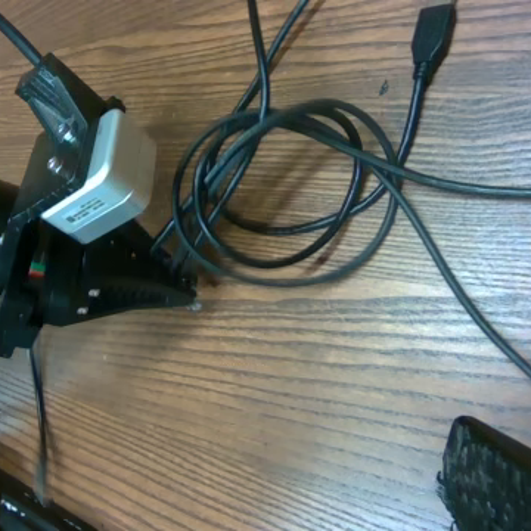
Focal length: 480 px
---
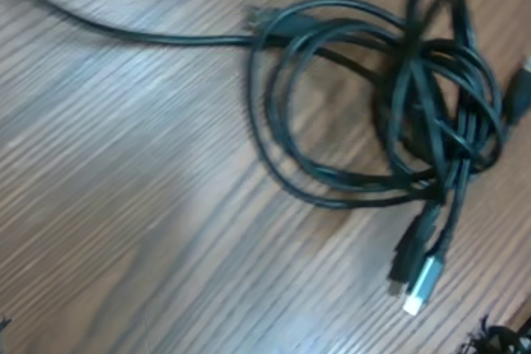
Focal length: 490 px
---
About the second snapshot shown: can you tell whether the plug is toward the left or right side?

right

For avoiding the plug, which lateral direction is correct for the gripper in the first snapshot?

left

